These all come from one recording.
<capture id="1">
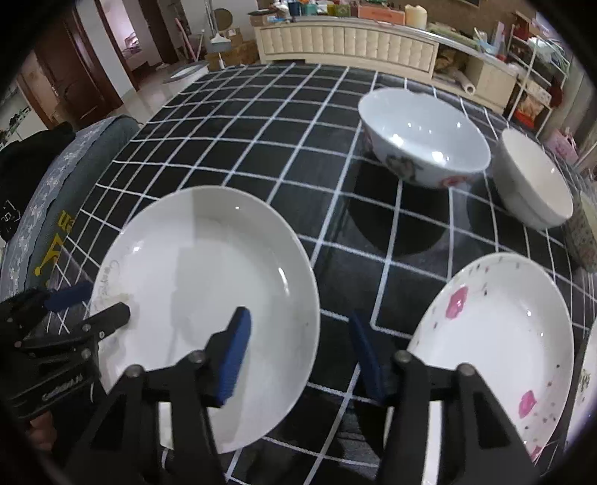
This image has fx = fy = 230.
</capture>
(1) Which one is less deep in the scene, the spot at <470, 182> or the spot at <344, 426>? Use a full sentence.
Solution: Comparing the spot at <470, 182> with the spot at <344, 426>, the nearer to the camera is the spot at <344, 426>.
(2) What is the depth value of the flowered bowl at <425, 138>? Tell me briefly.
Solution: The depth of the flowered bowl at <425, 138> is 0.174 m.
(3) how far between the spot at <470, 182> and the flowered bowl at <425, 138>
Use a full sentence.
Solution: Taking depth into account, the spot at <470, 182> and the flowered bowl at <425, 138> are 0.064 m apart.
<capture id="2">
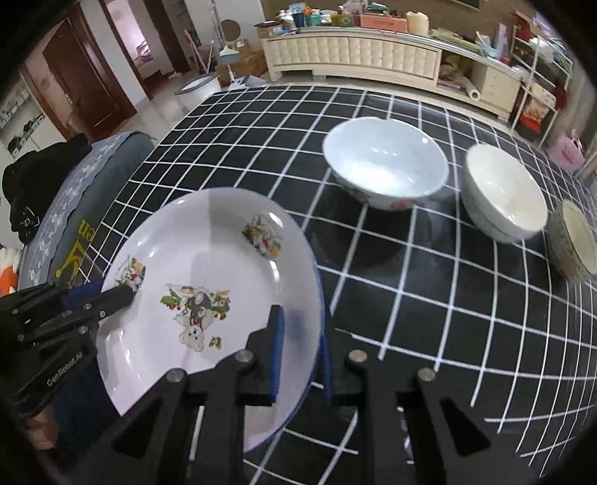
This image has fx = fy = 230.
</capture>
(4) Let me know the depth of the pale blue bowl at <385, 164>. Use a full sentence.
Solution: From the viewpoint of this photo, the pale blue bowl at <385, 164> is 0.218 m away.
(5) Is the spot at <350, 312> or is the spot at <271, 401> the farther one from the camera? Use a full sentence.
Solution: Between the spot at <350, 312> and the spot at <271, 401>, the more distant from the lens is the spot at <350, 312>.
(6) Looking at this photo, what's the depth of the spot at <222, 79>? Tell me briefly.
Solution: The scene depth at the spot at <222, 79> is 1.290 m.
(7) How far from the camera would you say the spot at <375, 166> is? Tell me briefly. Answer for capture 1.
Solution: The scene depth at the spot at <375, 166> is 0.189 m.
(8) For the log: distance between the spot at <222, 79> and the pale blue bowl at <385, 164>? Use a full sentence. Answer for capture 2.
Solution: The distance from the spot at <222, 79> to the pale blue bowl at <385, 164> is 1.771 m.
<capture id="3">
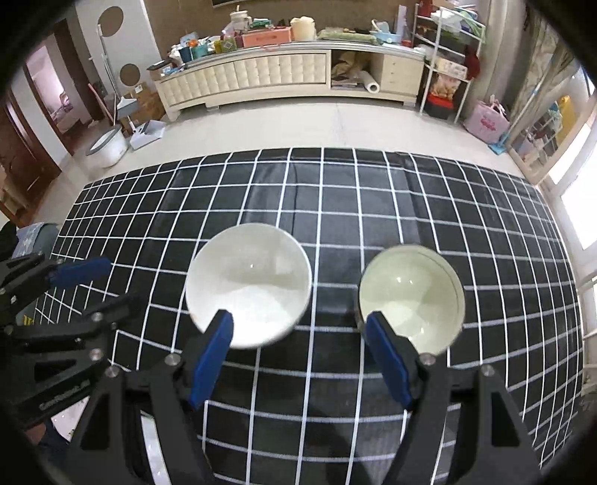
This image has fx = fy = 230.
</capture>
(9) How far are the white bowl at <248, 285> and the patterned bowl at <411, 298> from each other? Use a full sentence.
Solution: The distance from the white bowl at <248, 285> to the patterned bowl at <411, 298> is 0.172 m.
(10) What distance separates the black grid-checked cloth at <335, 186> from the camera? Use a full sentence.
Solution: The camera's distance to the black grid-checked cloth at <335, 186> comes out to 0.301 m.
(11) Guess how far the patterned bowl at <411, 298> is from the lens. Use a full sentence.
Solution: The camera's distance to the patterned bowl at <411, 298> comes out to 0.216 m.
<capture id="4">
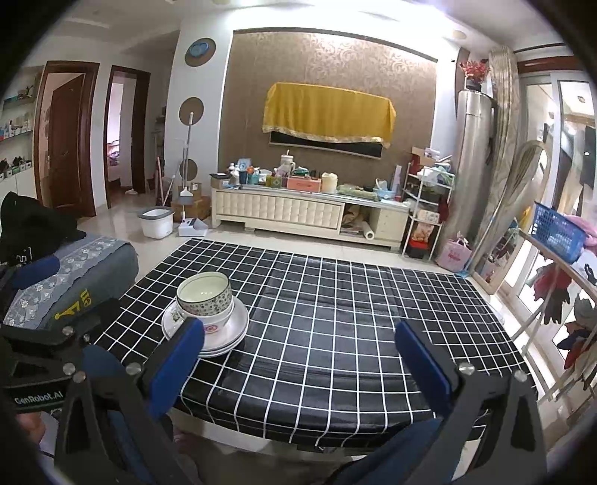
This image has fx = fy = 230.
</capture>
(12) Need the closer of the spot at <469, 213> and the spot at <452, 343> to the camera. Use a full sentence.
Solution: Looking at the spot at <469, 213> and the spot at <452, 343>, what sits nearer the lens is the spot at <452, 343>.
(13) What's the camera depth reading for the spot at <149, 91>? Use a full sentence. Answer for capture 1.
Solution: By my estimate, the spot at <149, 91> is 1.587 m from the camera.
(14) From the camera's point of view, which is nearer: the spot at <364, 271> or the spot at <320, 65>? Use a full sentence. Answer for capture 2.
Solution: From the camera's viewpoint, the closer of the spot at <364, 271> and the spot at <320, 65> is the spot at <364, 271>.
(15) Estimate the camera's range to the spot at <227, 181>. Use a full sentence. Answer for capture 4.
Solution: The range from the camera to the spot at <227, 181> is 1.831 m.
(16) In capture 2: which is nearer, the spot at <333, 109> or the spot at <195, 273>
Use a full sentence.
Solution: Between the spot at <195, 273> and the spot at <333, 109>, the nearer to the camera turns out to be the spot at <195, 273>.
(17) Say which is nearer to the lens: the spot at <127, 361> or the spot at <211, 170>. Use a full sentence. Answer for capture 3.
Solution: Out of the spot at <127, 361> and the spot at <211, 170>, closest to the camera is the spot at <127, 361>.
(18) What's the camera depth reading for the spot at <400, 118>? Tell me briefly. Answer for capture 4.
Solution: The scene depth at the spot at <400, 118> is 1.743 m.
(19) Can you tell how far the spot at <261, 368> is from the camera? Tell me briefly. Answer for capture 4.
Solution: The depth of the spot at <261, 368> is 0.385 m.
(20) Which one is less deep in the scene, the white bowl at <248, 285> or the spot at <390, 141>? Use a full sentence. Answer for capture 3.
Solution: Of the spot at <390, 141> and the white bowl at <248, 285>, the one nearer the lens is the white bowl at <248, 285>.
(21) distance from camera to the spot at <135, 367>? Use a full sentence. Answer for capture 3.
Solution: The camera sees the spot at <135, 367> at a depth of 0.200 m.
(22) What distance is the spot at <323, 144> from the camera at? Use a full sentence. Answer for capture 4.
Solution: The distance from the camera to the spot at <323, 144> is 1.899 m.
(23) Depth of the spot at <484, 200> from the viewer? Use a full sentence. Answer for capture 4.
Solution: The camera is separated from the spot at <484, 200> by 1.605 m.
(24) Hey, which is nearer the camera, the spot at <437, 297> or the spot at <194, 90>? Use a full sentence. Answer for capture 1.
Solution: Between the spot at <194, 90> and the spot at <437, 297>, the nearer to the camera turns out to be the spot at <437, 297>.
